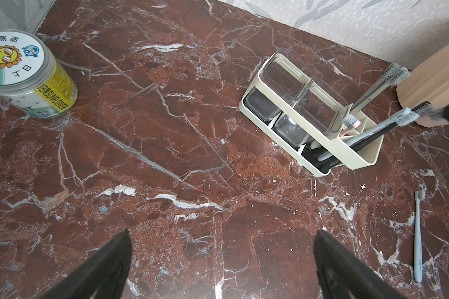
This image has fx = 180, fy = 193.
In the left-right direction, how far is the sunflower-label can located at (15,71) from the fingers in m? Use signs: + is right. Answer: -0.251
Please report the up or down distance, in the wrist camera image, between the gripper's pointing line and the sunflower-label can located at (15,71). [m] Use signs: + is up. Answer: 0.055
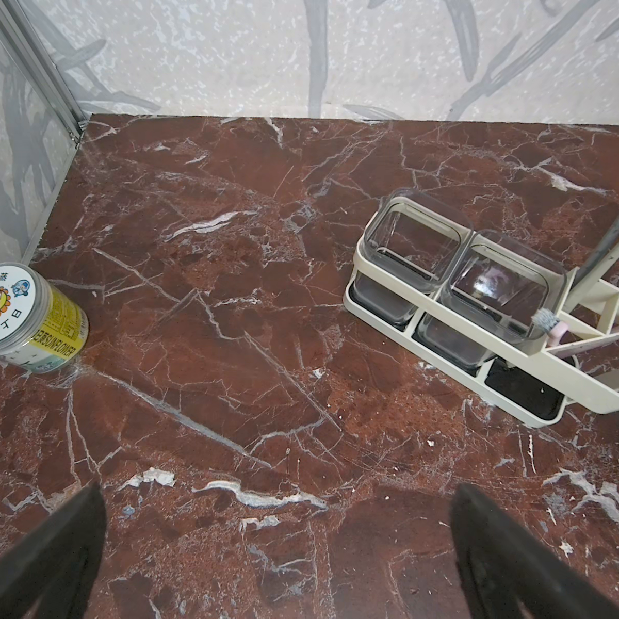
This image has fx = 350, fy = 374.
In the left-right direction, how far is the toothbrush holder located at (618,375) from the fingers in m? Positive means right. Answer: 0.274
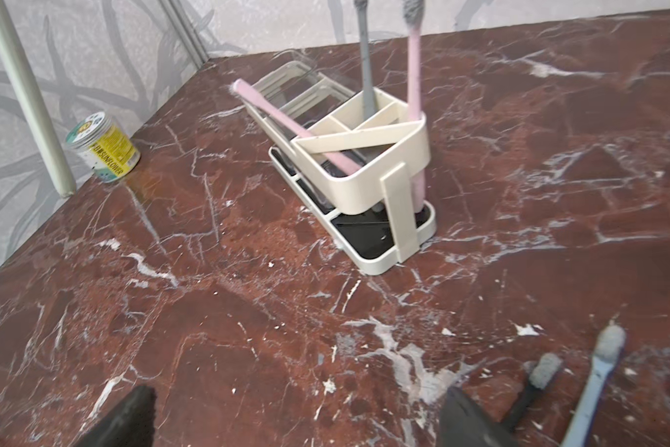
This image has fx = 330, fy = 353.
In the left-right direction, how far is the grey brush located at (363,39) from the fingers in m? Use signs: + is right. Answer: 0.050
